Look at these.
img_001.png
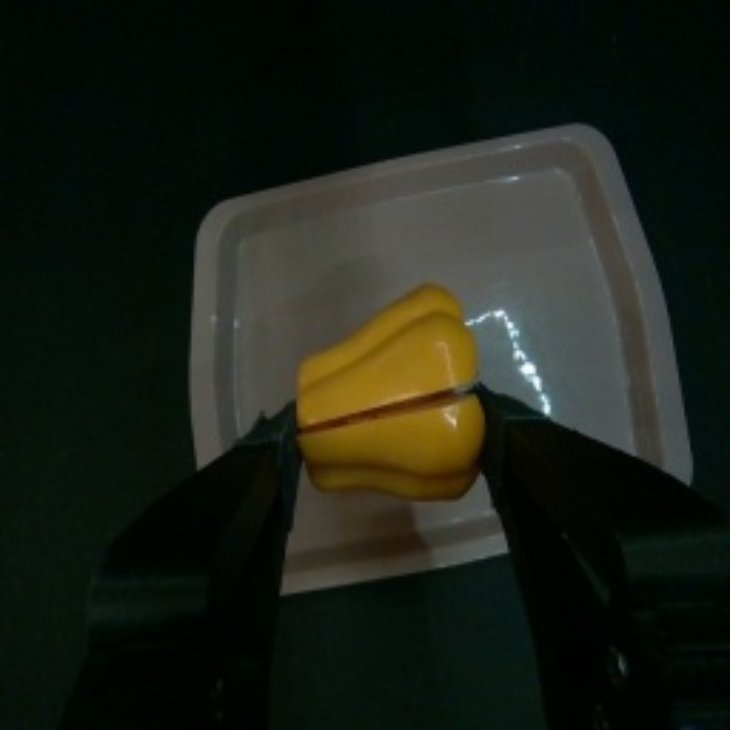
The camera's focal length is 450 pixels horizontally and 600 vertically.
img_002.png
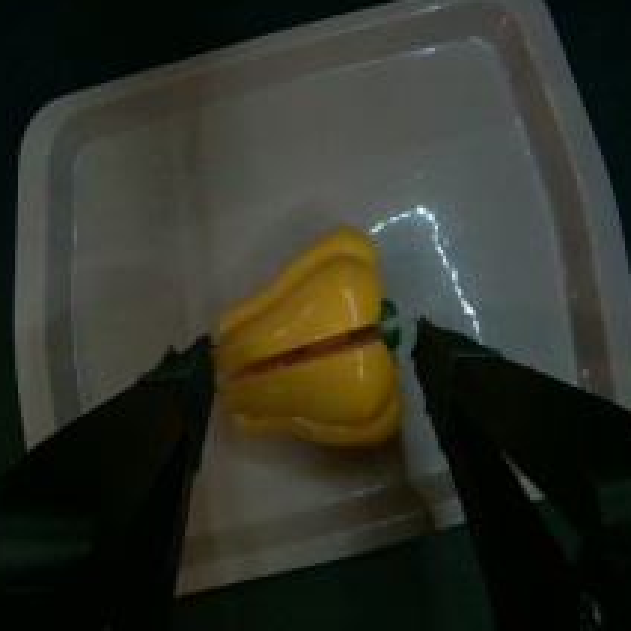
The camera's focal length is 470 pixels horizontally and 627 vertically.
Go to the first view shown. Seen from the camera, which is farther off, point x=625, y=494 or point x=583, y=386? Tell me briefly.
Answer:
Point x=583, y=386 is the farther one.
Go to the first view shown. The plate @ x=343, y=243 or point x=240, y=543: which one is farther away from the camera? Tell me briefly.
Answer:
It would be the plate @ x=343, y=243.
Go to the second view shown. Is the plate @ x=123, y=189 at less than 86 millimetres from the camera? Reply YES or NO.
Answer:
NO.
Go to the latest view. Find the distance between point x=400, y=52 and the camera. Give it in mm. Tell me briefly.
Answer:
I'd say 198 millimetres.
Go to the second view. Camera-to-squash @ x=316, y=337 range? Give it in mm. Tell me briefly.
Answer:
Depth: 138 millimetres.
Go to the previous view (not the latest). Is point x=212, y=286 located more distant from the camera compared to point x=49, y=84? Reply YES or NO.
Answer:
NO.
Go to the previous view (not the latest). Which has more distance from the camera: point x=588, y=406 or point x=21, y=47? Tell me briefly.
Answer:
Point x=21, y=47.
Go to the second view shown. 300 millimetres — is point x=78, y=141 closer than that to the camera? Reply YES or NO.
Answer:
YES.
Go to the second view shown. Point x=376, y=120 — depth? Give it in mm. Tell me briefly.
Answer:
Approximately 193 millimetres.
